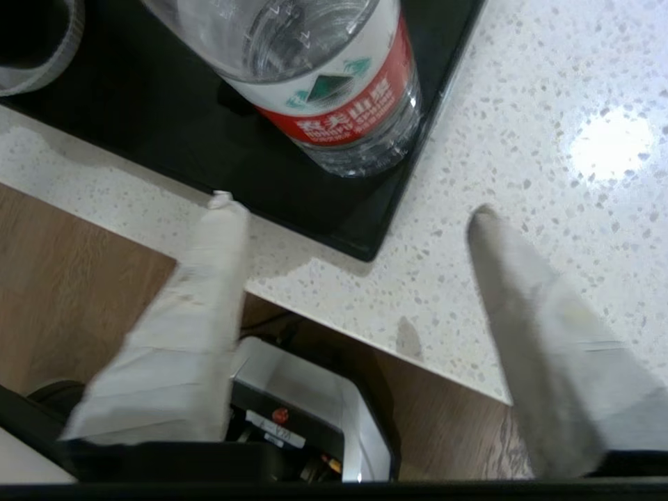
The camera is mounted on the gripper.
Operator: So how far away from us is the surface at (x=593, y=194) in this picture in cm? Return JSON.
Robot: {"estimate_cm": 20.6}
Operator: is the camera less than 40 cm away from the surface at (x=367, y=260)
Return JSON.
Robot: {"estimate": true}
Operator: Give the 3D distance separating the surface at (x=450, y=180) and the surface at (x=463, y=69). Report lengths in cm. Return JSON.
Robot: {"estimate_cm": 5.8}
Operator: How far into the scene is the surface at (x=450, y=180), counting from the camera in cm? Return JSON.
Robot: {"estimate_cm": 22.8}
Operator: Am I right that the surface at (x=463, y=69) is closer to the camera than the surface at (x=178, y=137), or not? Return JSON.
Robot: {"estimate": true}
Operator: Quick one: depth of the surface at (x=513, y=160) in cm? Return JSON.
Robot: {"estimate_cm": 21.8}
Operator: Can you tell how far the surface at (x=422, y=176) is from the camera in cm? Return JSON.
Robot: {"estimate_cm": 23.3}
